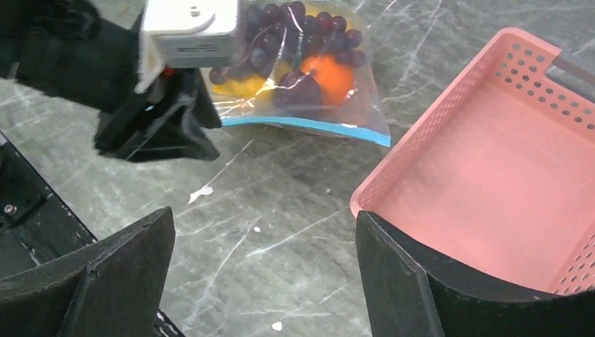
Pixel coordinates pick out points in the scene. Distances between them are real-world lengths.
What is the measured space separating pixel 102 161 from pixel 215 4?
15.14 inches

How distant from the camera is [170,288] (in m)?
0.423

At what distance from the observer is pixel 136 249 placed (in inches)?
4.28

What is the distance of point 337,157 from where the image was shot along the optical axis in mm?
482

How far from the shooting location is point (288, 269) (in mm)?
428

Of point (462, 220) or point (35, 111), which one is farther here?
point (35, 111)

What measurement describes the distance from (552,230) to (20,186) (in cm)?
62.5

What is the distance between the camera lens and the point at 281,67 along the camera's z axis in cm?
42.8

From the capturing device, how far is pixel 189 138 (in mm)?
279

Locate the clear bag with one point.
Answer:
[369, 115]

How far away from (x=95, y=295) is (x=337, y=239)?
371 mm

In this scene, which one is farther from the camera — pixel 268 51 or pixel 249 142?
pixel 249 142

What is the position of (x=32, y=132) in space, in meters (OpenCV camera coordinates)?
(-0.362, -0.050, 0.516)

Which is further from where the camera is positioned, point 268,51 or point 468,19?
point 468,19

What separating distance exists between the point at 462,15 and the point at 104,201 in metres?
0.550

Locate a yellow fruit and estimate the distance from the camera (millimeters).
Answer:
(238,86), 436 millimeters

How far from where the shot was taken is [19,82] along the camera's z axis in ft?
0.697

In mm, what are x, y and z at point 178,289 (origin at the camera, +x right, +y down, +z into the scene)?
(-132, 133, 423)

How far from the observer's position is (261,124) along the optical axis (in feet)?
1.661
